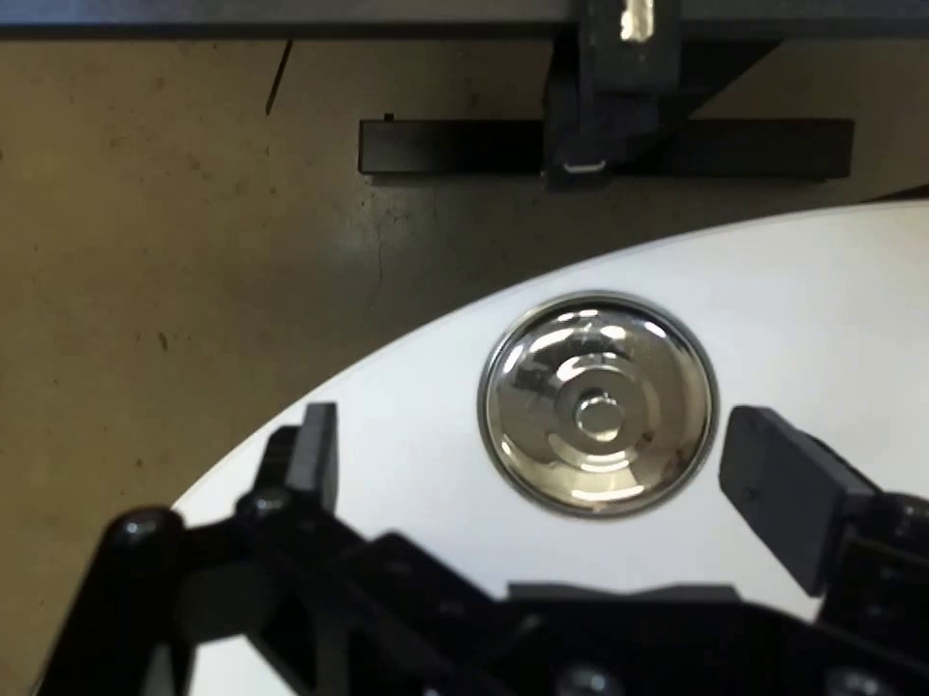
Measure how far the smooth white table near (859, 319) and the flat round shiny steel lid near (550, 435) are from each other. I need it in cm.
I'd say 12.3 centimetres.
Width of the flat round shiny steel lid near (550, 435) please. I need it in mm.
Approximately 89 millimetres.
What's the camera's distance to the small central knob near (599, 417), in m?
0.279 metres or so.
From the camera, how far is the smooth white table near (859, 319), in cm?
Depth: 26.8 centimetres.
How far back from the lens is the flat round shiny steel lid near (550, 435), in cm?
About 28.5 centimetres from the camera.
